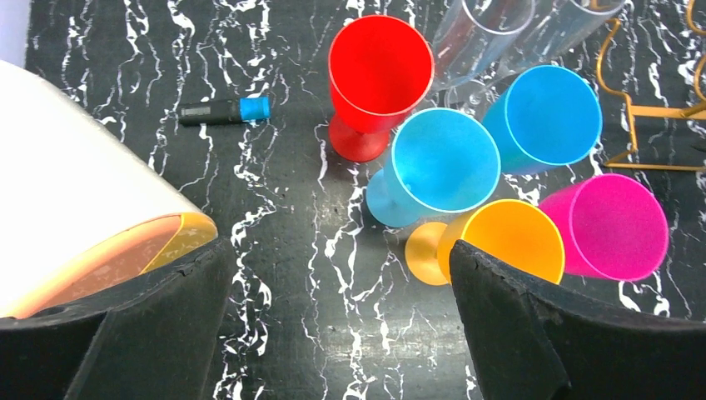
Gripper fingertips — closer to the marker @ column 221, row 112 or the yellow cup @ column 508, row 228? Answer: the yellow cup
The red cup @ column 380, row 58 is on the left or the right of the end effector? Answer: right
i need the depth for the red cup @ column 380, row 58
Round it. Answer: 13 inches
